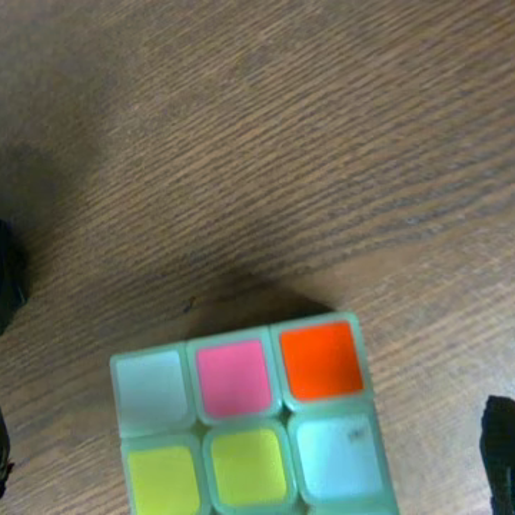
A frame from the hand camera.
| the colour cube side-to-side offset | 4mm right |
